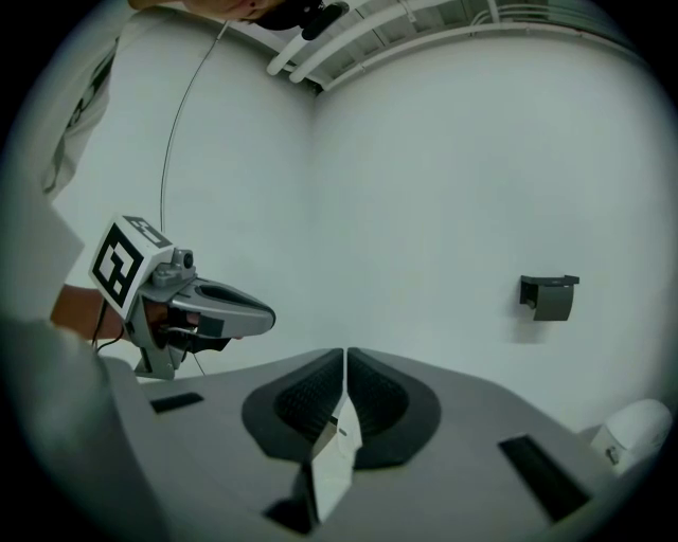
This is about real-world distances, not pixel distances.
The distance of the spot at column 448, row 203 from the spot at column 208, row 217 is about 1.00 meters.
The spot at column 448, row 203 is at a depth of 0.52 meters.
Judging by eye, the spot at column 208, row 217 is 0.56 meters from the camera.
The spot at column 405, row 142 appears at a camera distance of 0.61 meters.
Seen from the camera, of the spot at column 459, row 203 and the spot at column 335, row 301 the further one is the spot at column 335, row 301.
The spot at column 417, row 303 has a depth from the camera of 0.61 meters.
